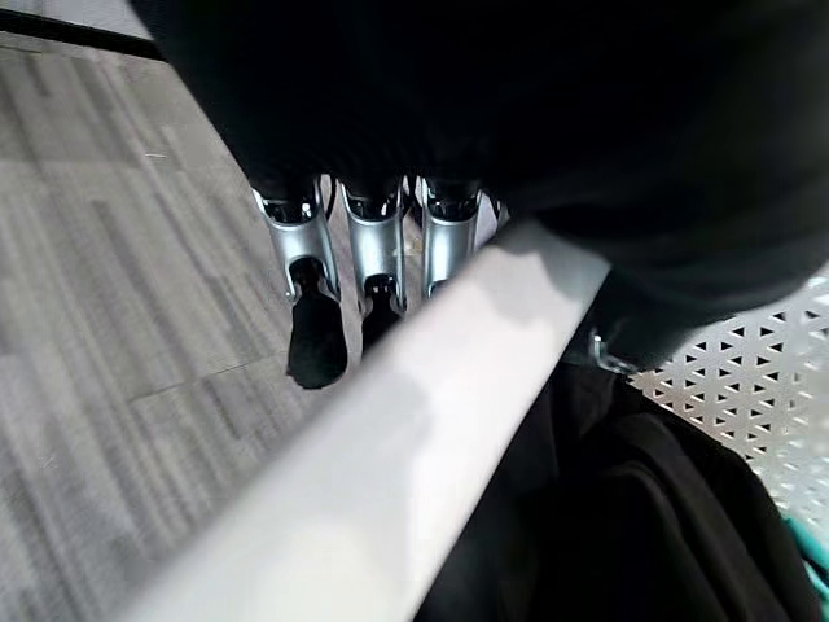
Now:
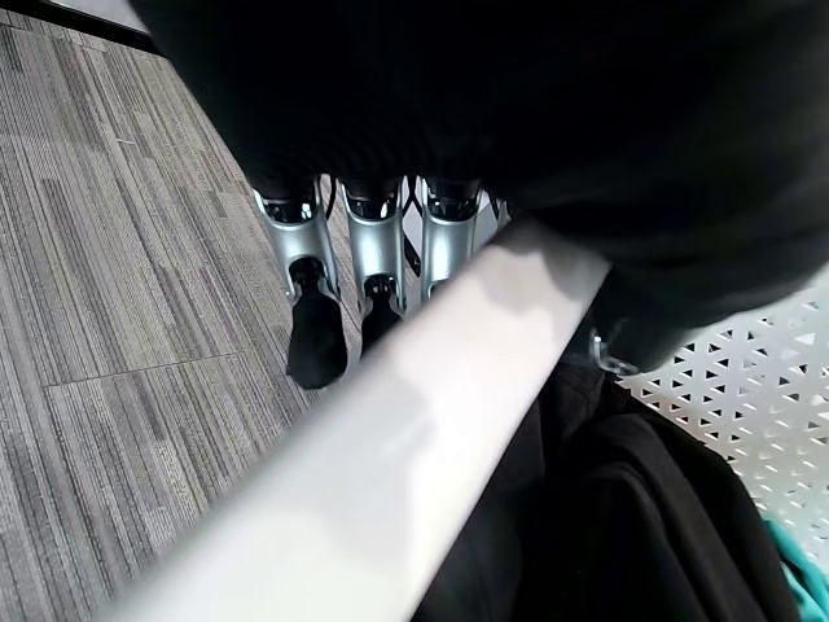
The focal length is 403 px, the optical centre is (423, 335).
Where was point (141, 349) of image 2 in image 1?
[206, 355]
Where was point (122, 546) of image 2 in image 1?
hidden
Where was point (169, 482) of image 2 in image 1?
hidden
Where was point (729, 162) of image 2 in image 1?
on the gripper
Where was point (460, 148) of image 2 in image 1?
on the gripper
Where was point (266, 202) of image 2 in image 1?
on the gripper
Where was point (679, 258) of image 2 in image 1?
on the gripper
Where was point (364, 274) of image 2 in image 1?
on the gripper
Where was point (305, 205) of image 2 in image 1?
on the gripper
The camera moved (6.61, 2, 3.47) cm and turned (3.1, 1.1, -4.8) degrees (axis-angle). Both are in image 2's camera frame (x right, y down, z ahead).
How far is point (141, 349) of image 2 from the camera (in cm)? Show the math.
Match in image 1: (206, 355)
Lens distortion: small
Without the rotation = (206, 355) rotated by (-3.1, -1.1, 4.8) degrees = (193, 358)
Shift in x = 193 - 141 = 52 px
Pixels from centre = 193 - 423 = -230 px
Depth = (focal length * move right - pixels from centre * move ahead) / shift = (403 * 6.61 - (-230) * 3.47) / 52 = (2663.83 - (-798.1)) / 52 = 3461.93 / 52 = 66.6 cm
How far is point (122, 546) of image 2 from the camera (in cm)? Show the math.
Match in image 1: hidden, so can't triangulate
Estimated depth ~ 53.0 cm
